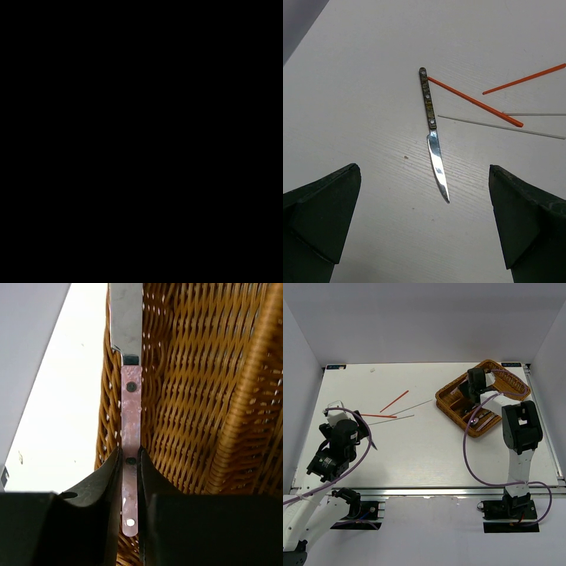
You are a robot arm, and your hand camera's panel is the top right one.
### Report the point-to-point distance between the knife located at 433,133 and the surface at 494,141. Measure in inches.
My estimate is 4 in.

### Depth of the knife located at 433,133 from the viewer? Measure in inches.
Looks like 15 in.

### Please report the distance between the lens and the surface at 494,141. Measure in inches.
15 in, roughly.

### Estimate how far from the lens the surface at 345,39 is. Measure in inches.
Around 17 in.

### What's the camera's distance to the surface at 441,31? Measure in inches.
I'd say 18 in.

### Please estimate how far the surface at 469,13 lies from the surface at 441,31. Measure in inches.
Estimated: 3 in.

### Which is nearest the camera out of the surface at 469,13 and the surface at 531,132?
The surface at 531,132 is in front.

